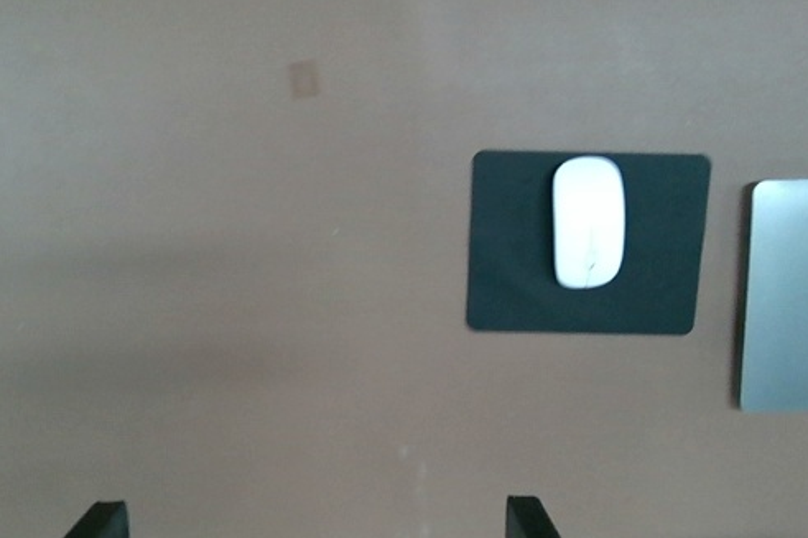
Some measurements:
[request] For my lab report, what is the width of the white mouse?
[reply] 6.1cm.
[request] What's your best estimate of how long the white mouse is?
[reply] 11.3cm.
